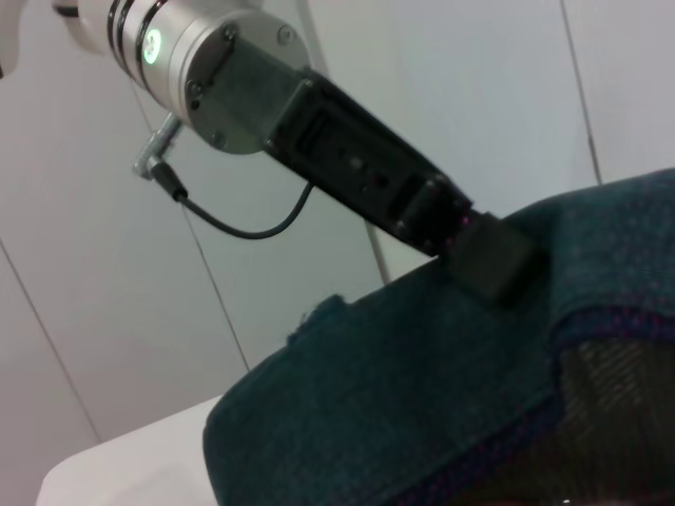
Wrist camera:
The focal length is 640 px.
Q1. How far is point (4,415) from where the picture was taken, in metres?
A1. approximately 1.458 metres

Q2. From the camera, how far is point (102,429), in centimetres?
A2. approximately 151.3 centimetres

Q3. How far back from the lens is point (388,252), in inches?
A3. approximately 59.7 inches

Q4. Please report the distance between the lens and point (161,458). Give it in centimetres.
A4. approximately 60.7 centimetres

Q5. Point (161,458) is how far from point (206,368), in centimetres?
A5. approximately 94.0 centimetres

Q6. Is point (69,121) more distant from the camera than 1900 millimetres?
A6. no

